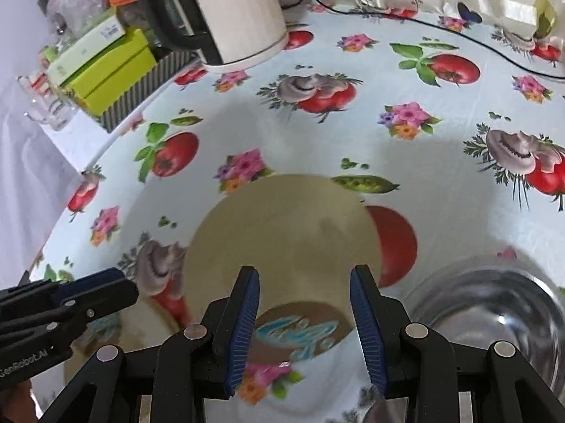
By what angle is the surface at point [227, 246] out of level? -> 13 degrees
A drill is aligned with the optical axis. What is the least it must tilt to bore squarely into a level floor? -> 35 degrees
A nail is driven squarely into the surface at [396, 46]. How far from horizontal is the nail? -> 90 degrees
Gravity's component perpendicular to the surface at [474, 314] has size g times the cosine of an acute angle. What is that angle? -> 61 degrees
